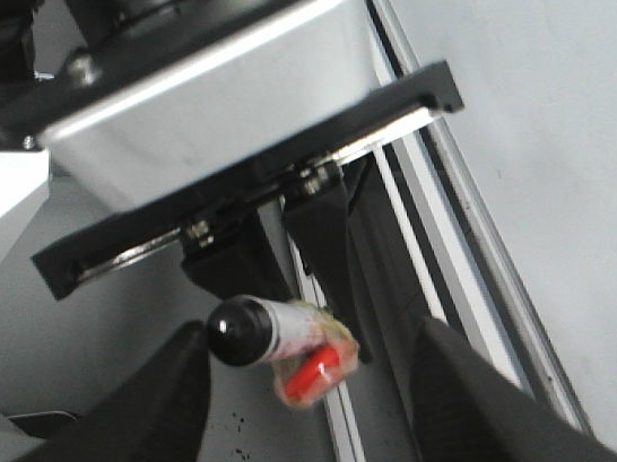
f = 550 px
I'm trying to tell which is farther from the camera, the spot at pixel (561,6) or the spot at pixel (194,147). Farther: the spot at pixel (561,6)
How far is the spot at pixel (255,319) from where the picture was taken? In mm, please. 121mm, roughly.
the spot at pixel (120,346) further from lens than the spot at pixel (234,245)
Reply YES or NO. YES
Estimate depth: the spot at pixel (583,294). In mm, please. Depth: 298mm.
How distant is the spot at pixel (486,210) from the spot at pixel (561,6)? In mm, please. I get 135mm.
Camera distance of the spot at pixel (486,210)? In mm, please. 377mm or so.
